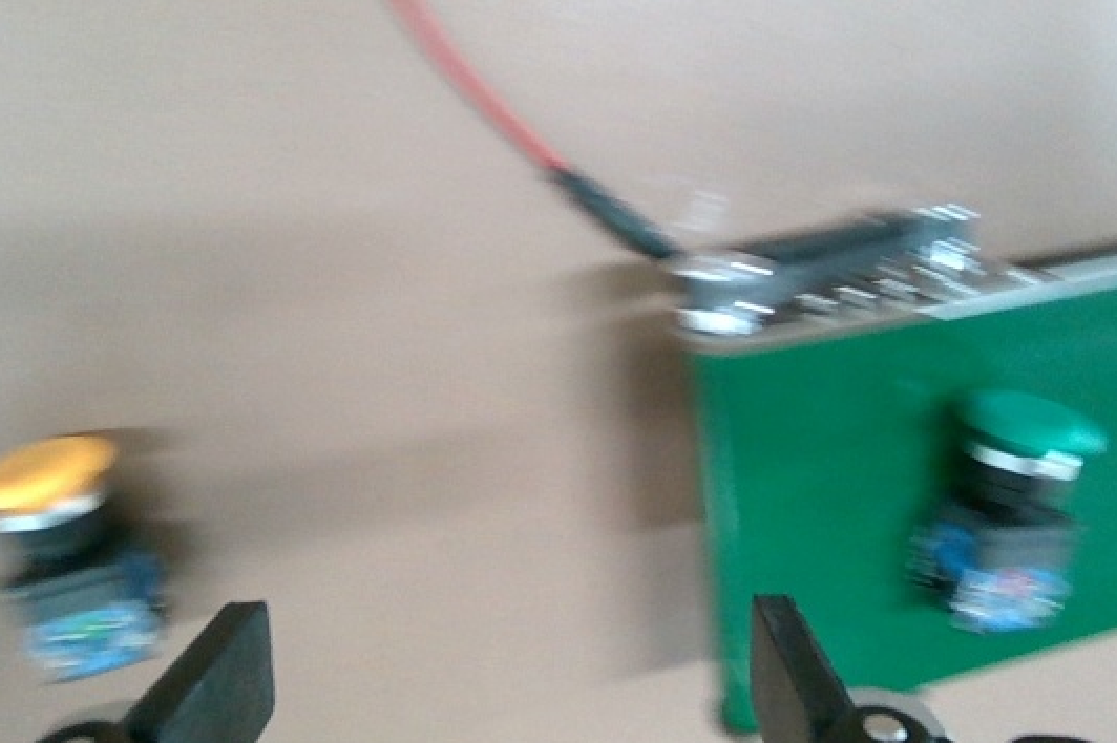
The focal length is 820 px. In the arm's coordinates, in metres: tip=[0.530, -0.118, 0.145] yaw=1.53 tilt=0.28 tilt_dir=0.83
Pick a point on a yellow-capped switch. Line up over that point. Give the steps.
Yellow-capped switch: at (64, 555)
Going straight down, the gripper lands at: (453, 371)
Offset right in the picture ≈ -0.134 m
Offset up in the picture ≈ -0.044 m
Picture right, in the arm's axes = (cos(yaw), sin(yaw)) = (cos(1.53), sin(1.53)) = (0.041, 0.999)
Picture up, in the arm's axes = (-sin(yaw), cos(yaw)) = (-0.999, 0.041)
Move = offset right × picture right + offset up × picture up = -0.134 × (0.041, 0.999) + (-0.044) × (-0.999, 0.041) = (0.038, -0.136) m
Target = tip + move = (0.530, -0.118) + (0.038, -0.136) = (0.568, -0.254) m
Length of the move = √(0.038² + (-0.136)²) = 0.141 m
Lined up before the move (within 0.02 m)? 0.141 ≥ 0.02, so no
